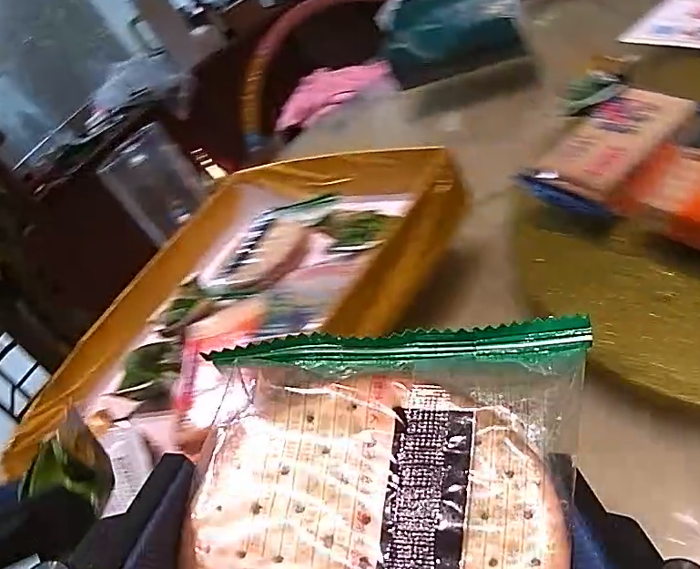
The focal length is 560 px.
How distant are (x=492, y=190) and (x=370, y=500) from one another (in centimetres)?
34.1

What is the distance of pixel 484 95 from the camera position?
530mm

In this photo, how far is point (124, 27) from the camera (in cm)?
135.8

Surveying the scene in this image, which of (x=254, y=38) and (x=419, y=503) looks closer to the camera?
(x=419, y=503)

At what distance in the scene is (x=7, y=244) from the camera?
1.190 m

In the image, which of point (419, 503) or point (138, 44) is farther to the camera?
point (138, 44)

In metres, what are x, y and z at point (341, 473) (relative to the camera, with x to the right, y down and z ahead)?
(-0.002, 0.034, 0.098)

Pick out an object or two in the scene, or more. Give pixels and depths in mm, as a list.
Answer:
- gold box (428, 194): 305 mm

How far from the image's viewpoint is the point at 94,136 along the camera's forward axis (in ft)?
4.142

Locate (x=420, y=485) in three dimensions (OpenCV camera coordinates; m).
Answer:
(0.012, 0.035, 0.094)

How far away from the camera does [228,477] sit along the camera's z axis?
0.102m

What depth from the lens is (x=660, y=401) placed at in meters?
0.205

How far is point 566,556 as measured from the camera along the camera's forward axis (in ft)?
0.270

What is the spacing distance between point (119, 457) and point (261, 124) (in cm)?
120.8

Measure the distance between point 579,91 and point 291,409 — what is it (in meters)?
0.324

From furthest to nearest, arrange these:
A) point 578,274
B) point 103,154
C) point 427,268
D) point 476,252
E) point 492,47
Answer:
point 103,154 → point 492,47 → point 476,252 → point 427,268 → point 578,274

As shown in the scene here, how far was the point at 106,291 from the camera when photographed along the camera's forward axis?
1.290m

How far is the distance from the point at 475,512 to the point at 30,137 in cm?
153.4
